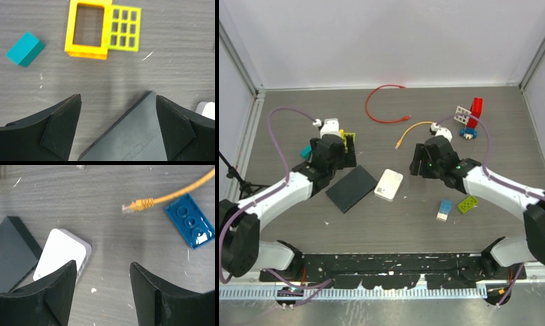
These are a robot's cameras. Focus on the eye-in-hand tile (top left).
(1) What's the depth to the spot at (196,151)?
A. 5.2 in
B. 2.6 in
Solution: B
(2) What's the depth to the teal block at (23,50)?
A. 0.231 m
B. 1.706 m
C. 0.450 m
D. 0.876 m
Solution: A
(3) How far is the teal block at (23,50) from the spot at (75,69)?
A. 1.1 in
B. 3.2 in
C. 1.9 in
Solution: B
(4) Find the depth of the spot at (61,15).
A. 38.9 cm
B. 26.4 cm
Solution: B
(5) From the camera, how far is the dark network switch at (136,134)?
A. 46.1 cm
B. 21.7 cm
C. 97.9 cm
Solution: B
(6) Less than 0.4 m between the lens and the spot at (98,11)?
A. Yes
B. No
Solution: A
